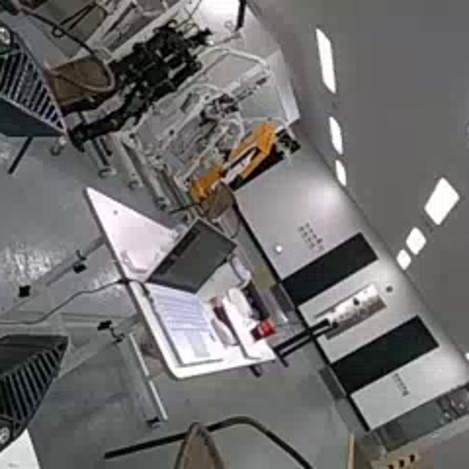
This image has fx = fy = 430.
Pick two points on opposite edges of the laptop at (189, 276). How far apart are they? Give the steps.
Actual size ≈ 36.3 cm
Edge pixels: (180, 362), (195, 224)
Apparent size = √((195 - 180)² + (362 - 224)²) = 139 px
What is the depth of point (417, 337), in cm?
827.3
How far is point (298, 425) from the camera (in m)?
4.816
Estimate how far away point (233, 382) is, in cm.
372.7
